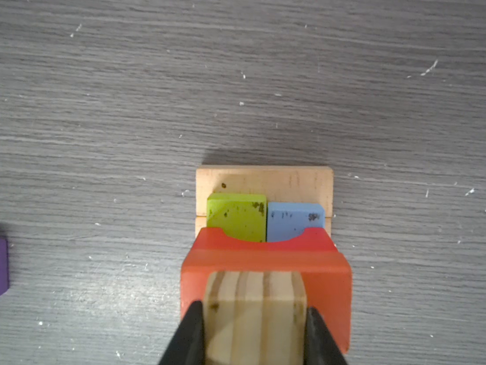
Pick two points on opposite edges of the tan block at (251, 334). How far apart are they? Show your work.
Actual span ≈ 2.7 cm
Endpoints: (205, 334), (304, 334)
Apparent span = 304 - 205 = 99 px
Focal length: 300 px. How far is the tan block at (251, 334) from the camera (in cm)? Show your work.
Depth = focal length * actual span / apparent span = 300 * 2.7 / 99 = 8.2 cm
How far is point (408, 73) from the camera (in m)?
0.17
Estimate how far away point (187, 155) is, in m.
0.17
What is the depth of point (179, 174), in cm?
17.2
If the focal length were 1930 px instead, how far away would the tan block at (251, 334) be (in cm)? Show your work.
Depth = focal length * actual span / apparent span = 1930 * 2.7 / 99 = 52.6 cm
